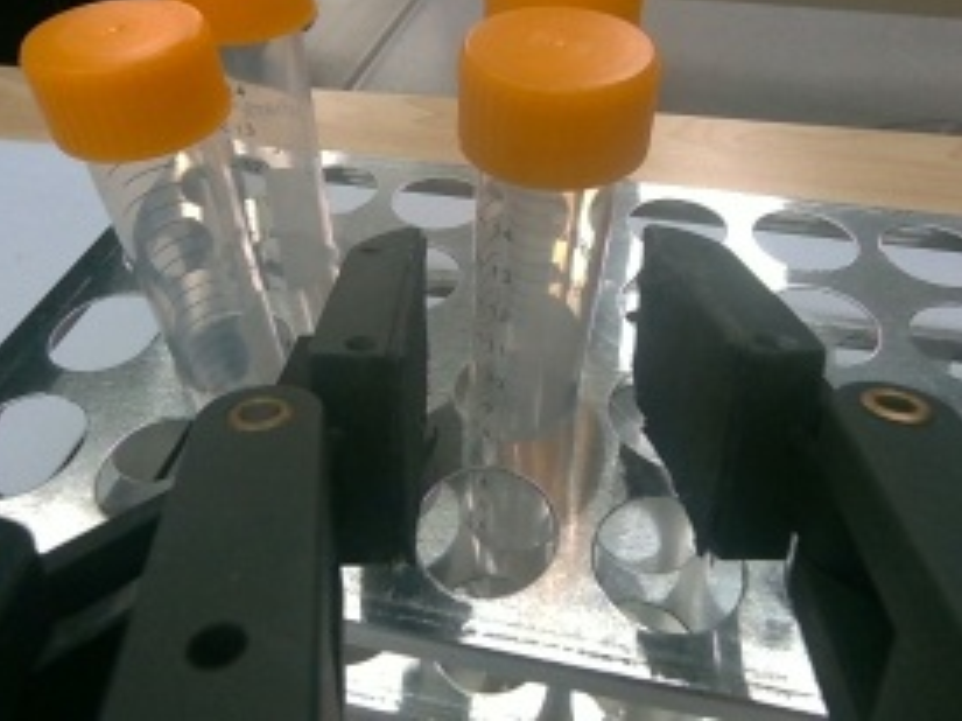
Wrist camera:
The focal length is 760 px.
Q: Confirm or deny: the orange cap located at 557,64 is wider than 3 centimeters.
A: No.
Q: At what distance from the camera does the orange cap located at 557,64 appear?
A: 6.6 centimeters.
